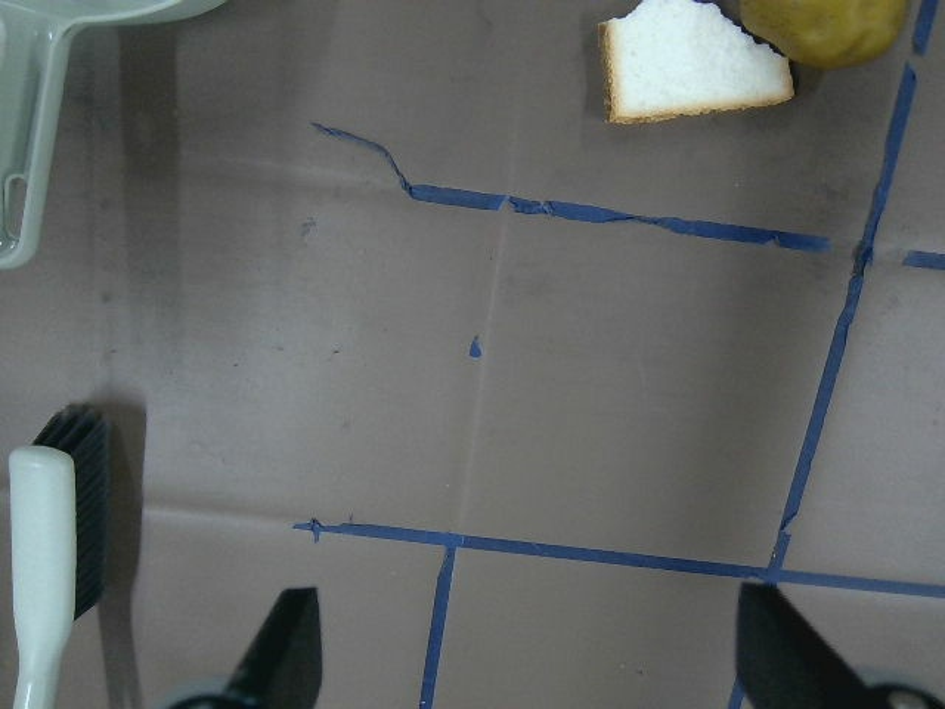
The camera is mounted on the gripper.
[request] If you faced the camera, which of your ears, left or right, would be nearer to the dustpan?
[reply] Right
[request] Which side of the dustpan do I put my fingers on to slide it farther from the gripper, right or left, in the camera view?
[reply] Right
